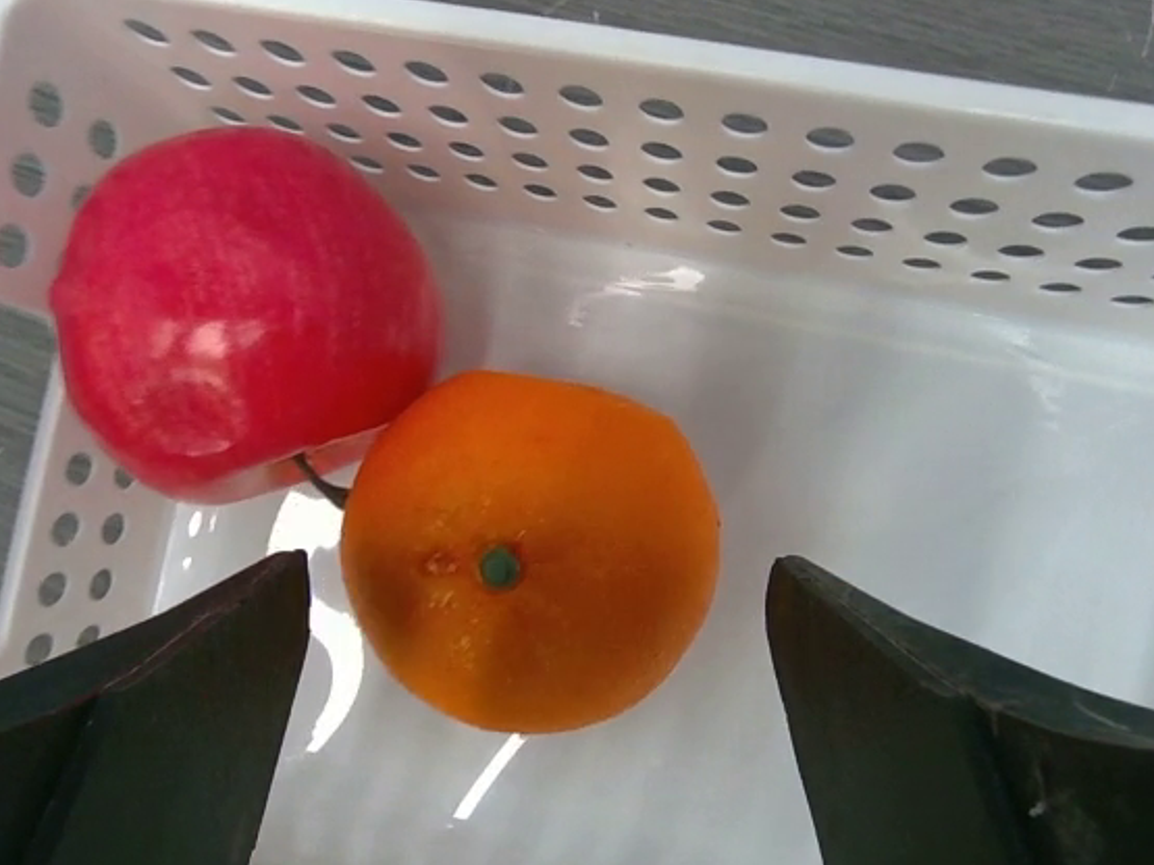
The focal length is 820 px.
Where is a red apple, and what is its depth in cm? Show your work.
Pixel: (246, 300)
Edge pixels: (64, 367), (419, 248)
Apparent span = √((419 − 64)² + (367 − 248)²) = 374 px
Physical span ≈ 7.3 cm
Depth = focal length × physical span / apparent span = 820 × 7.3 / 374 = 16.0 cm
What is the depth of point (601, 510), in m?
0.143
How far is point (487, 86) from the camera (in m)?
0.152
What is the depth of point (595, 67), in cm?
13.8
